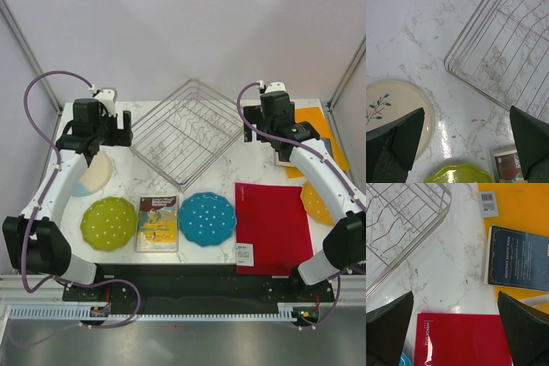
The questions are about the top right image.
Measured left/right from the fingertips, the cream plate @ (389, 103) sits 0.186 m to the left.
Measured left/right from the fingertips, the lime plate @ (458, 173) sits 0.020 m to the left.
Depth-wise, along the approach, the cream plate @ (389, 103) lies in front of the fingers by 0.126 m.
